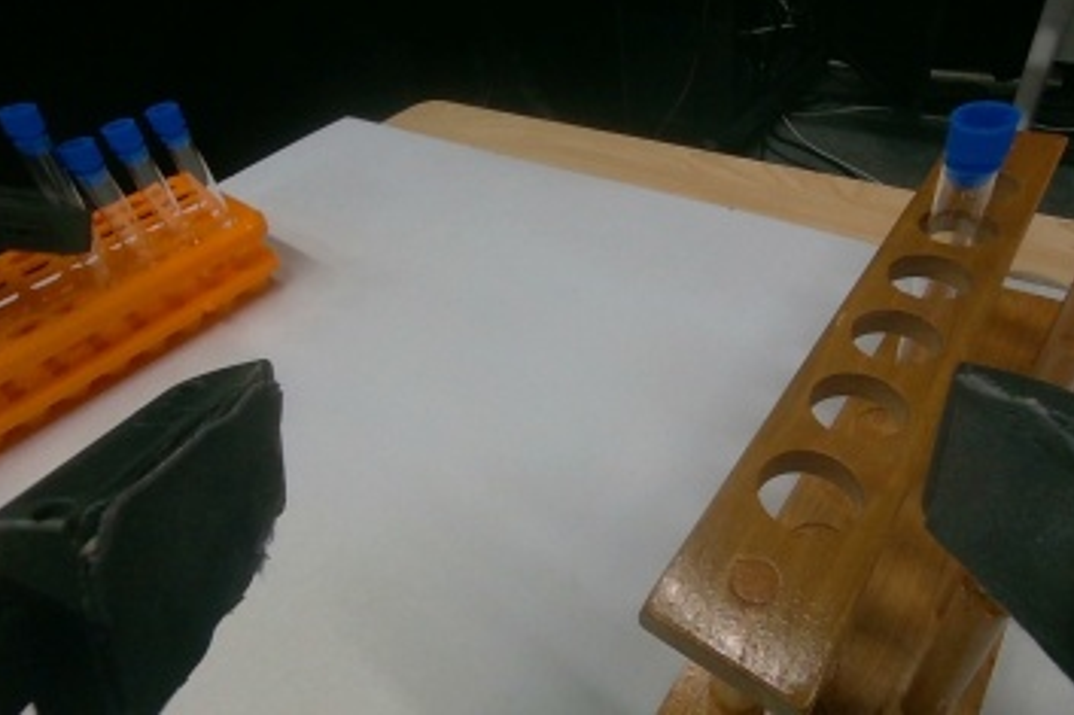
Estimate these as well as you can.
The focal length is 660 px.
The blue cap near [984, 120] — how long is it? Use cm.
2.3 cm.

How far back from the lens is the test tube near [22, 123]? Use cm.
30.8 cm.

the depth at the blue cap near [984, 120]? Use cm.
18.2 cm.

